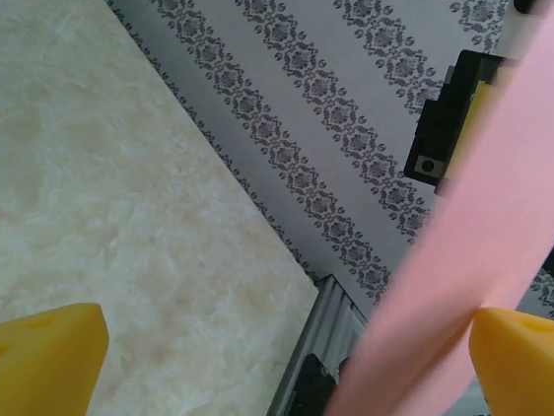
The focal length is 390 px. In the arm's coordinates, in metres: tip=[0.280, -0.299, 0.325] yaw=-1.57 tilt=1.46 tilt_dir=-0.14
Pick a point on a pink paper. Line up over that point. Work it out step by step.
Pink paper: at (533, 159)
Spot straight below the gripper: (288, 324)
Gap right in the picture ≈ 0.005 m
Gap up in the picture ≈ 0.015 m
Picture right, in the arm's axes = (cos(yaw), sin(yaw)) = (cos(-1.57), sin(-1.57)) = (0.001, -1.000)
Picture up, in the arm's axes = (-sin(yaw), cos(yaw)) = (1.000, 0.001)
Move = gap right * picture right + gap up * picture up = 0.005 * (0.001, -1.000) + 0.015 * (1.000, 0.001) = (0.015, -0.005) m
Target = tip + move = (0.280, -0.299) + (0.015, -0.005) = (0.295, -0.304) m
Distance to move = sqrt(0.015^2 + (-0.005)^2) = 0.016 m
Lined up before the move (within 0.02 m)? 0.016 < 0.02, so yes
